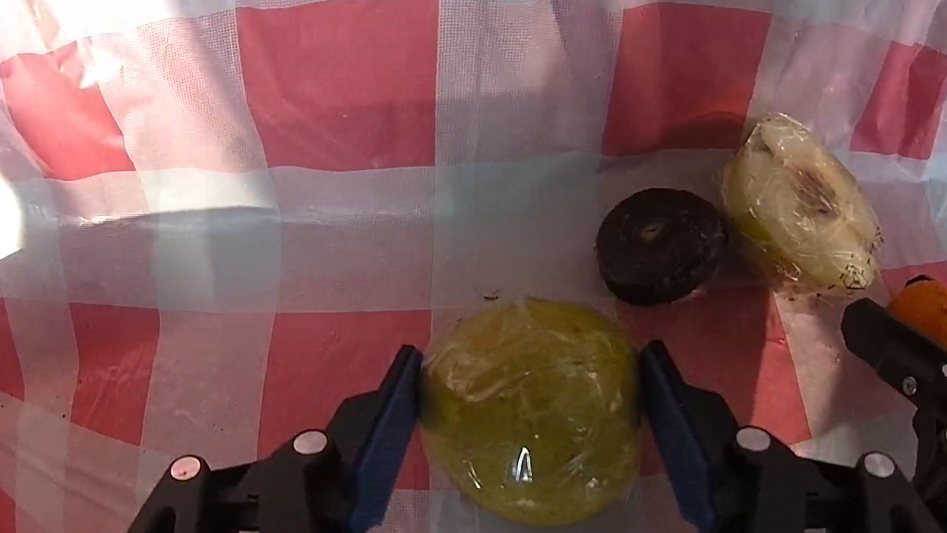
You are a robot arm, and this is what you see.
### To drag the dark wrinkled fruit located at (664, 240) away from the centre of the photo, which way should it be pulled, left or right?
right

### To slide the orange located at (913, 310) horizontally in the image until it touches the dark wrinkled fruit located at (664, 240), which way does the orange located at (913, 310) move, left or right?
left

### If you scatter-plot the objects' pixel coordinates on matplotlib's default y-up axes without inverting them, which of the orange located at (913, 310) or the pale half fruit located at (807, 224) is plotted lower?
the pale half fruit

